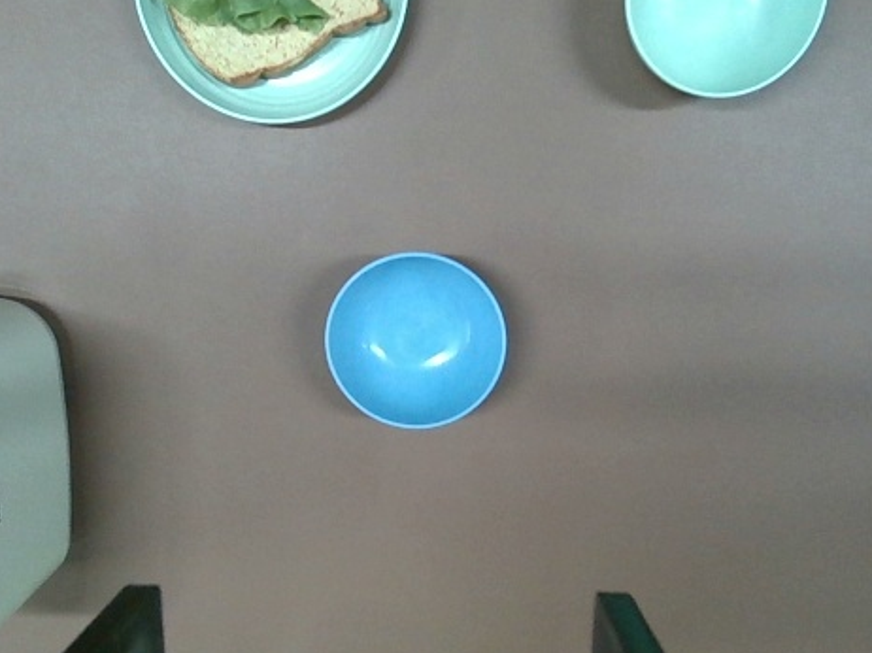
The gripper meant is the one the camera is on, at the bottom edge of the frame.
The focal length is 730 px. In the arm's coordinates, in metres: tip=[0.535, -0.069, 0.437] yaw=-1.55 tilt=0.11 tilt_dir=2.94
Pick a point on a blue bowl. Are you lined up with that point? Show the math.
Blue bowl: pixel (416, 333)
Going straight down, the gripper lands at: (425, 329)
Offset right in the image ≈ -0.008 m
Offset up in the image ≈ -0.004 m
Image right, in the arm's axes = (cos(yaw), sin(yaw)) = (cos(-1.55), sin(-1.55)) = (0.021, -1.000)
Image up, in the arm's axes = (-sin(yaw), cos(yaw)) = (1.000, 0.021)
Move = offset right * image right + offset up * image up = -0.008 * (0.021, -1.000) + (-0.004) * (1.000, 0.021) = (-0.004, 0.008) m
Goal = tip + move = (0.535, -0.069) + (-0.004, 0.008) = (0.531, -0.061) m
Length of the move = sqrt((-0.004)^2 + 0.008^2) = 0.009 m
Lined up (within 0.02 m)? 0.009 < 0.02, so yes
